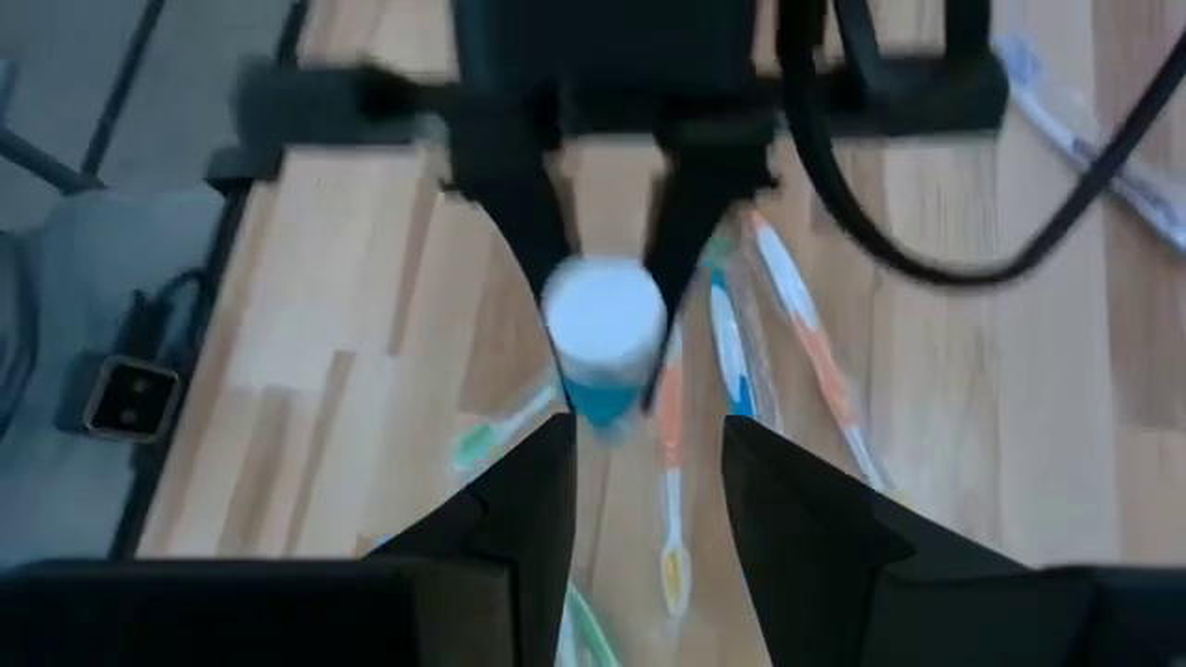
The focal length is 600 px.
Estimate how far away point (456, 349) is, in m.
0.341
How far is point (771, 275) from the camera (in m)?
0.308
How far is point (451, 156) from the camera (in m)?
0.149
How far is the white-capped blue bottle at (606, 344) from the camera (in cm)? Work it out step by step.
Real size ~ 2.2 cm
Opposite edges: (558, 359), (664, 327)
Size in the image = sqrt((664 - 558)**2 + (359 - 327)**2) = 111 px
Distance = focal length * real size / size in the image = 600 * 2.2 / 111 = 11.9 cm
